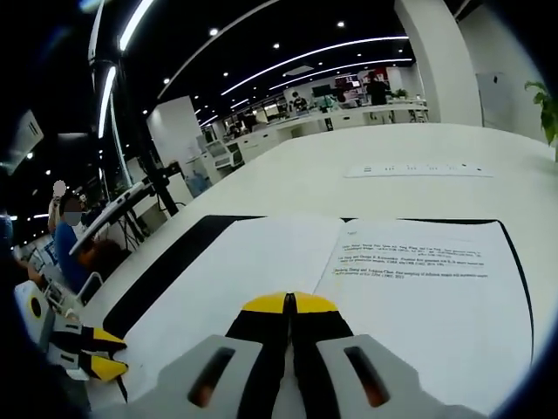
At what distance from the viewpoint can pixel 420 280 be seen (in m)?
0.097

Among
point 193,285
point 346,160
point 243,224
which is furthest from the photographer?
point 346,160

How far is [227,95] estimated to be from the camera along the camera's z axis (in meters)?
4.821

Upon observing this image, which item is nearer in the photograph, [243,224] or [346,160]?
[243,224]

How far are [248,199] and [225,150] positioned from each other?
292.1 centimetres

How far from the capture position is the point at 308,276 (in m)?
0.143

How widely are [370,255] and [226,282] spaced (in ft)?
0.455

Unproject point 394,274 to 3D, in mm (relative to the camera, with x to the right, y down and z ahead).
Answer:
(78, 44, 112)

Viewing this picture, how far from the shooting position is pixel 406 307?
0.285ft

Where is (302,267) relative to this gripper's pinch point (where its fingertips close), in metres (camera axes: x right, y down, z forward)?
(0.011, -0.016, 0.028)

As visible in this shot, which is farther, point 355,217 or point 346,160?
point 346,160

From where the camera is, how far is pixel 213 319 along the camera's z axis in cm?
13.2

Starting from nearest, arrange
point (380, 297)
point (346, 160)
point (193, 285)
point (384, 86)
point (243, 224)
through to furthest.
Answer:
point (380, 297) < point (193, 285) < point (243, 224) < point (346, 160) < point (384, 86)

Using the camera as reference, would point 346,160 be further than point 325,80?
No

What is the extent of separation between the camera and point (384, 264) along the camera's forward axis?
0.401ft

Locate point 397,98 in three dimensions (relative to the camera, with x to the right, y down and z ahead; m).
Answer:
(3.014, -3.142, 3.589)

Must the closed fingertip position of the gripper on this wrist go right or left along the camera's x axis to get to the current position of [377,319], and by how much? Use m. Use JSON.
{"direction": "right", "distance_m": 0.052}

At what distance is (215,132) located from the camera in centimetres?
505.5

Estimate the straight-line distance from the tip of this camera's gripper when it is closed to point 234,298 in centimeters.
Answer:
5.7

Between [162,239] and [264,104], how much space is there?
598.8 centimetres

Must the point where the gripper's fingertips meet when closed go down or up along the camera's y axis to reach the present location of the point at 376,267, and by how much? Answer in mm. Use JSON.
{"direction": "up", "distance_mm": 21}

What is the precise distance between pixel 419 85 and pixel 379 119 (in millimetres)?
3071

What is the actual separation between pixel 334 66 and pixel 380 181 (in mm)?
6682

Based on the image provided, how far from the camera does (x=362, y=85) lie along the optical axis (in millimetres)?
3593

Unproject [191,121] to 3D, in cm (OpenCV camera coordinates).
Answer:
(-245.5, -239.6, 389.9)

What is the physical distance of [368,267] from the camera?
0.127 meters

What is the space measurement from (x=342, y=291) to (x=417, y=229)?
0.303 feet
